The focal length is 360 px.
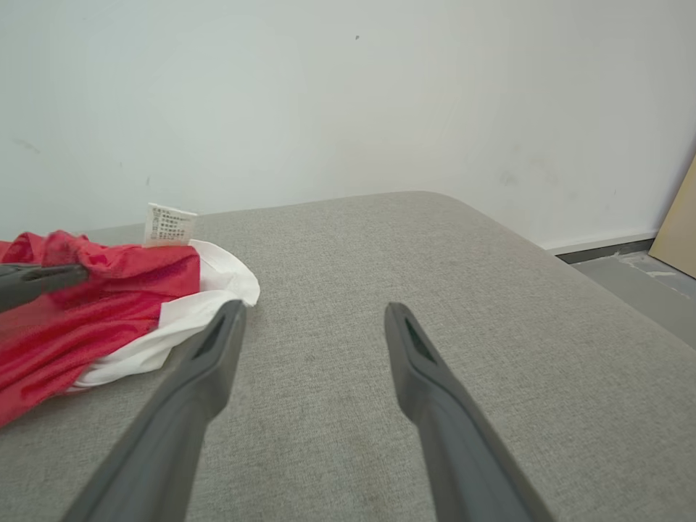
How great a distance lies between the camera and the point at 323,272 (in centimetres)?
30.2

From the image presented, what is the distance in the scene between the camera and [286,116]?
0.573 m

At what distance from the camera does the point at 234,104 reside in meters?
0.540

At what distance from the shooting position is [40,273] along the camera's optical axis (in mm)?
168

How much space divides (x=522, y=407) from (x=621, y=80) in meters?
0.843

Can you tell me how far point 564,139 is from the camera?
78.0 cm

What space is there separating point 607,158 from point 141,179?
0.975m

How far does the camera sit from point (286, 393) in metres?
0.203

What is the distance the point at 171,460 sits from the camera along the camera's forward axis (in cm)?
6.1

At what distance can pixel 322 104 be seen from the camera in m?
0.581

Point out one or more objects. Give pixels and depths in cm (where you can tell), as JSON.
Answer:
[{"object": "grey fabric-covered cushion", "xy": [508, 290], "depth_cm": 30.0}, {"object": "white care label", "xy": [169, 225]}]

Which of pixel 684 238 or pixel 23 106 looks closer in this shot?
pixel 23 106

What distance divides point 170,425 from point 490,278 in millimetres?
295

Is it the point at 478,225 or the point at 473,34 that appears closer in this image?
the point at 478,225

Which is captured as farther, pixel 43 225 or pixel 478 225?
pixel 43 225

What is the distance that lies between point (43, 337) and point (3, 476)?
0.068 m

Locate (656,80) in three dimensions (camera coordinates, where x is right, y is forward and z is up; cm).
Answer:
(65.6, 78.2, 38.4)

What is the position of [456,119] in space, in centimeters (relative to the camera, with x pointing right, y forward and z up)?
(19.8, 67.4, 26.0)
